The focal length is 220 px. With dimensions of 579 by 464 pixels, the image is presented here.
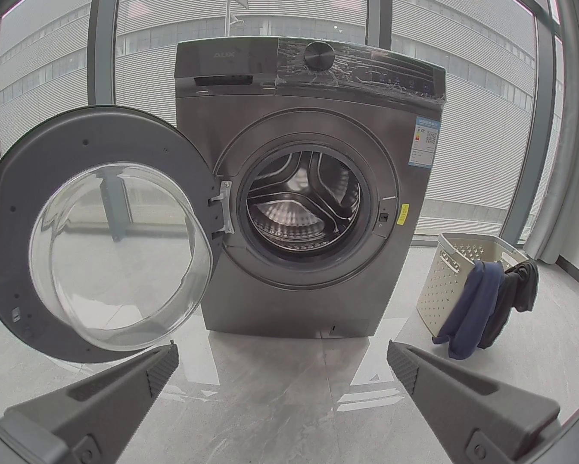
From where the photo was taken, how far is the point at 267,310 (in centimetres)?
65.8

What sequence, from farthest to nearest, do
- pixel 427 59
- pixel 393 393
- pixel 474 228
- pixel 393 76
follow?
pixel 474 228
pixel 427 59
pixel 393 393
pixel 393 76

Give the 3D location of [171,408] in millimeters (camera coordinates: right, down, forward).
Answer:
(-315, 483, 462)

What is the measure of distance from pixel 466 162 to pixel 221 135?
1.62 metres

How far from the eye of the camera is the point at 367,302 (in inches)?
25.78

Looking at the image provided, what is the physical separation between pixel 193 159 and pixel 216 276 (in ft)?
1.12

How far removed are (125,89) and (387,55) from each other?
4.453ft

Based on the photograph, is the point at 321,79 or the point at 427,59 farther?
the point at 427,59

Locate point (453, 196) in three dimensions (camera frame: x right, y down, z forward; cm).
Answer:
(116.6, -25.2, 137.9)

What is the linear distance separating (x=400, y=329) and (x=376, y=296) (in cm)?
29.0

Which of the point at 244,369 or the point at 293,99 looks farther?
the point at 244,369

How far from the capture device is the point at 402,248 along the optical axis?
22.43 inches

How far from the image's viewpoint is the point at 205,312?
0.67 metres

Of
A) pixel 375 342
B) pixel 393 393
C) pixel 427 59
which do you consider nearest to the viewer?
pixel 393 393

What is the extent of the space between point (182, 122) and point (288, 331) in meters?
0.67

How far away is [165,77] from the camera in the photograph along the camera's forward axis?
0.96 m

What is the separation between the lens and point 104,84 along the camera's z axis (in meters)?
0.86

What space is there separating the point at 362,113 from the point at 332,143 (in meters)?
0.09

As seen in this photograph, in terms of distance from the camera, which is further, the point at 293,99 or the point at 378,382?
the point at 378,382

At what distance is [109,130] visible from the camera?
239mm

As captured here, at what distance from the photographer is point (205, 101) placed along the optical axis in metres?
0.40

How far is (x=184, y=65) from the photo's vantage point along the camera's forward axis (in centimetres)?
36.2

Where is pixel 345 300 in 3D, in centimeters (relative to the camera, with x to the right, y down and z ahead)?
(16.9, 20.5, 64.6)
